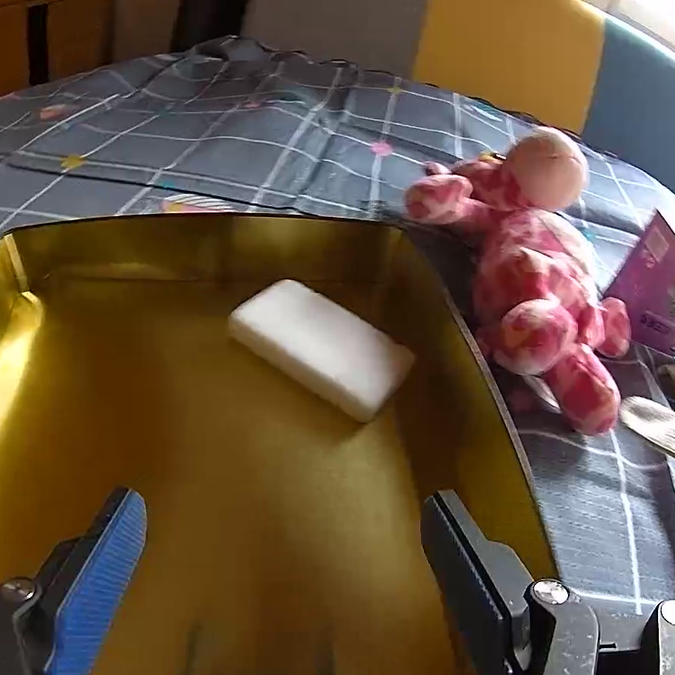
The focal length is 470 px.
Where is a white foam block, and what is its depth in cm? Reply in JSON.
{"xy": [323, 356], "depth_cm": 25.4}
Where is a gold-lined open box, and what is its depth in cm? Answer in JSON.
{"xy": [209, 509], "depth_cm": 21.1}
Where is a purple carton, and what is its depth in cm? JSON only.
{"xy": [673, 285], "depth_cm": 30.6}
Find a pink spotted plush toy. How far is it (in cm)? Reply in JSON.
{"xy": [539, 285], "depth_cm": 24.3}
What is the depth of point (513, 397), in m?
0.286
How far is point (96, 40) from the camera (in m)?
1.003
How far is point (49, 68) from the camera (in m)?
0.880
